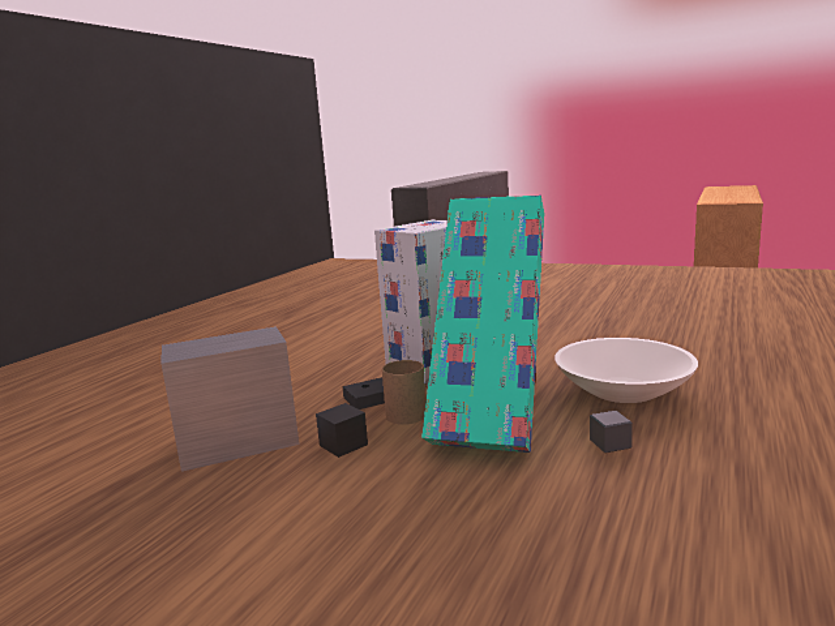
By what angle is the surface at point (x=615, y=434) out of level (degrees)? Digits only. 90
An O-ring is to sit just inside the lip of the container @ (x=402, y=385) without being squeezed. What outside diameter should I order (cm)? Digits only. 3.7
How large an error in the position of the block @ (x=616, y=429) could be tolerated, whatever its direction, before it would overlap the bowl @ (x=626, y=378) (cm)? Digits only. 3.7
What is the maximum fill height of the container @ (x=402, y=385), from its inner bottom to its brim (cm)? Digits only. 4.1
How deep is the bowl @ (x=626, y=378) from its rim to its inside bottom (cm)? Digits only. 3.1
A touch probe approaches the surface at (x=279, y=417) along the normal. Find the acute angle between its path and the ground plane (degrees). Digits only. 0
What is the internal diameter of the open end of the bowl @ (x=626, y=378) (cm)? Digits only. 12.2
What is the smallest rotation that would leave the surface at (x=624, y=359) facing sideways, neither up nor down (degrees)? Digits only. 49
